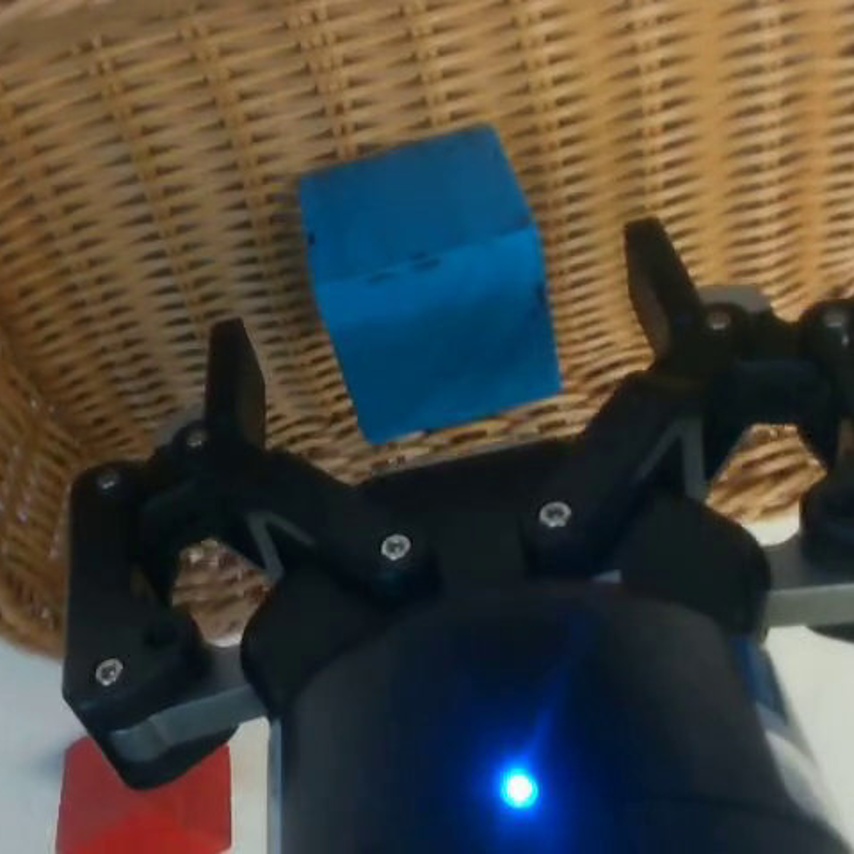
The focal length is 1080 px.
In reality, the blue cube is 0.051 m wide.
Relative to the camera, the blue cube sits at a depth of 0.242 m.
